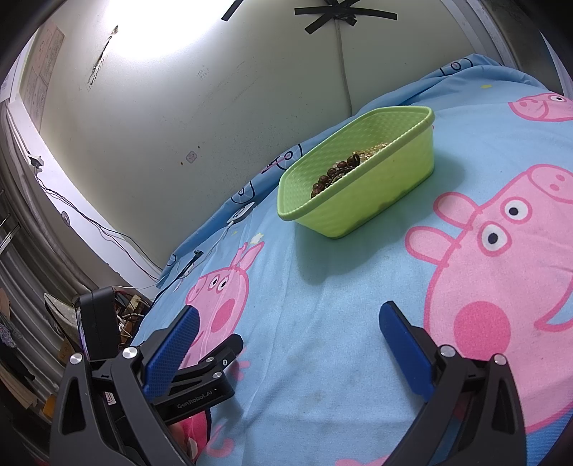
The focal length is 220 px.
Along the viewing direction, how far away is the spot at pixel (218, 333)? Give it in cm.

23.3 centimetres.

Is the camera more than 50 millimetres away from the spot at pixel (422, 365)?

Yep.

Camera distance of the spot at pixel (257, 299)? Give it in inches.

9.0 inches from the camera.

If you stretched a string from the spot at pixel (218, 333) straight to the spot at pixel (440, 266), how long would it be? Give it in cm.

It comes to 23.2 centimetres.

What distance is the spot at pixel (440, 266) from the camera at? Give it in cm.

Roughly 10.9 centimetres from the viewpoint.

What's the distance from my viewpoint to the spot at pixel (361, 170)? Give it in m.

Its depth is about 0.145 metres.

